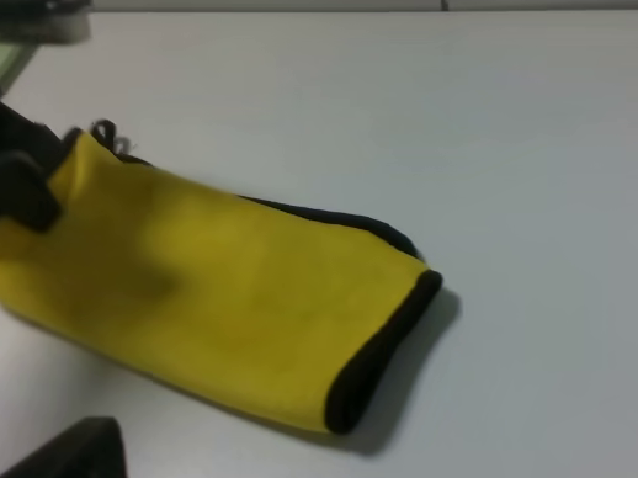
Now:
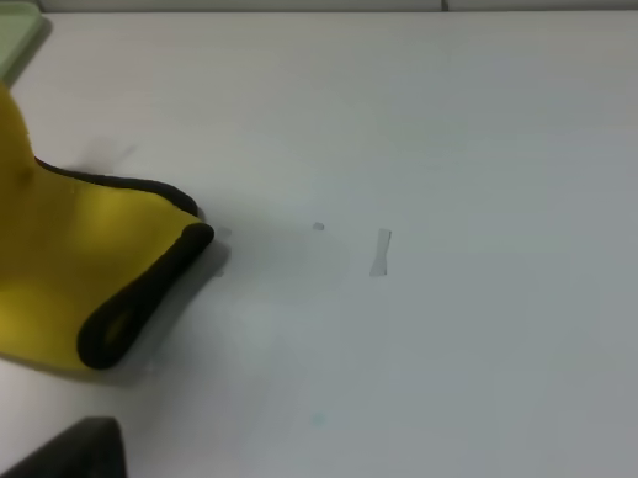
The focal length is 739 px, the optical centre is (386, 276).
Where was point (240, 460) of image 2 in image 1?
[241, 460]
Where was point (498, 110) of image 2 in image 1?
[498, 109]
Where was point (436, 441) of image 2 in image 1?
[437, 442]
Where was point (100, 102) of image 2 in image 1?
[100, 101]
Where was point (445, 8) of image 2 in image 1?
[445, 7]
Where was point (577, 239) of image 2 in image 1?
[577, 239]
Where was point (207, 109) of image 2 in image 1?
[207, 108]
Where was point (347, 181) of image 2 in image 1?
[348, 181]
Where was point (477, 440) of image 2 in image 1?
[477, 441]
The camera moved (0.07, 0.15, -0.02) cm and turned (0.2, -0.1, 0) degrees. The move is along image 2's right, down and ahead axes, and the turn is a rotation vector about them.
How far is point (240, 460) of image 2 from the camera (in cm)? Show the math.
Same point in image 1: (241, 460)
Lens distortion: small
Without the rotation = (241, 460) rotated by (-0.2, 0.1, 0) degrees = (242, 463)
Parallax in y = 463 - 460 = 3 px, too small to triangulate
Depth by eye ≈ 36.6 cm
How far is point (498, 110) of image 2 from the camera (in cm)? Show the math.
Same point in image 1: (498, 109)
Lens distortion: small
Without the rotation = (498, 109) rotated by (-0.2, 0.1, 0) degrees = (499, 112)
Parallax in y = 112 - 110 = 2 px, too small to triangulate
Depth by eye ≈ 51.7 cm
